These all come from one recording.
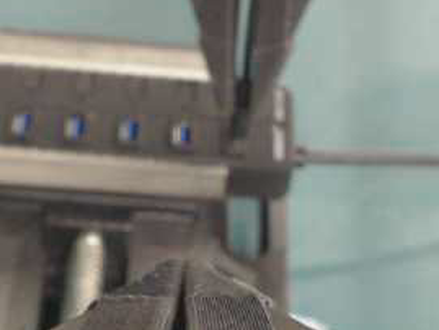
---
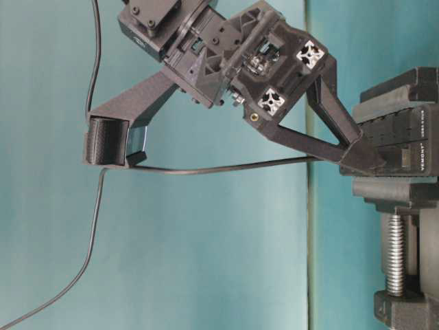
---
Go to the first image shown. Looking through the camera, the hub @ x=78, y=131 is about 0.388 m away.
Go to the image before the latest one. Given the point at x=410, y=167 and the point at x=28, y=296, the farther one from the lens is the point at x=410, y=167.
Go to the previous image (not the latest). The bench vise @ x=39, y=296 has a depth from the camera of 0.378 m.
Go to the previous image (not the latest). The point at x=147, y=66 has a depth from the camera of 0.421 m.
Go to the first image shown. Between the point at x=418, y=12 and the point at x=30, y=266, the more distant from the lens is the point at x=418, y=12.
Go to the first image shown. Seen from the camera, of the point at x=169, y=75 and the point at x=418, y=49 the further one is the point at x=418, y=49.
